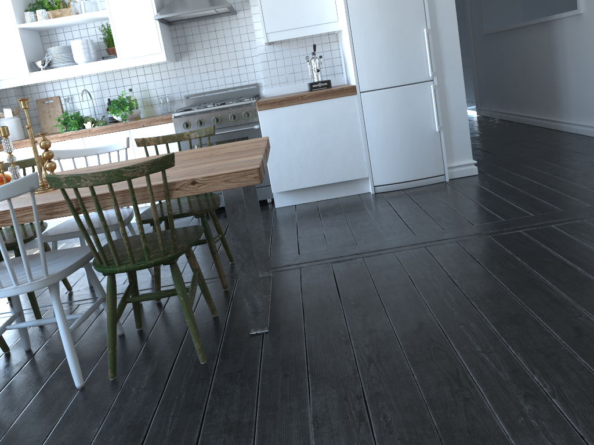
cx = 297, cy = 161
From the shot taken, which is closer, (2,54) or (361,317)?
(361,317)

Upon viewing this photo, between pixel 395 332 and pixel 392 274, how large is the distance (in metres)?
0.55

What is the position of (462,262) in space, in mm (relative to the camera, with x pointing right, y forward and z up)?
(805, 2493, -494)

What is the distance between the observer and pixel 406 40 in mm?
3883

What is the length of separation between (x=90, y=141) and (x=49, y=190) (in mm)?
2244

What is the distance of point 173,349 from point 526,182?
275 cm

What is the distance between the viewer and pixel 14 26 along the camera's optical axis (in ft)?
14.0

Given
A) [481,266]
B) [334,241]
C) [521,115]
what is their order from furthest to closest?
[521,115]
[334,241]
[481,266]

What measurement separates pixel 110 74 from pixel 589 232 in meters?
4.02

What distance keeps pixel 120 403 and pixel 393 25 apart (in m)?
3.10

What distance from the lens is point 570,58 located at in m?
5.00

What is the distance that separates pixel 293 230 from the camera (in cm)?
347

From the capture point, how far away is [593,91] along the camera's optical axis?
4.72 metres

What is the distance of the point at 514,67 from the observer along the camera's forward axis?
6246 mm

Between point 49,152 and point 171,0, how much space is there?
261 centimetres

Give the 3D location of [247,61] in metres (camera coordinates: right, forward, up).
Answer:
(-0.45, 4.73, 0.93)

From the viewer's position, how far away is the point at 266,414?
1.61 m

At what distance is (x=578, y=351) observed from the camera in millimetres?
1657

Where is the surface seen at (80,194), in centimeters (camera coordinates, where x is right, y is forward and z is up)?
(-83, 195, -13)

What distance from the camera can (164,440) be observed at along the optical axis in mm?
1568

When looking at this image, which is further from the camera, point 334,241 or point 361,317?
point 334,241

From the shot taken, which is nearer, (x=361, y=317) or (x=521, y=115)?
(x=361, y=317)

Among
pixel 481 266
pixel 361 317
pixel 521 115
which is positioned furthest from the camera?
pixel 521 115
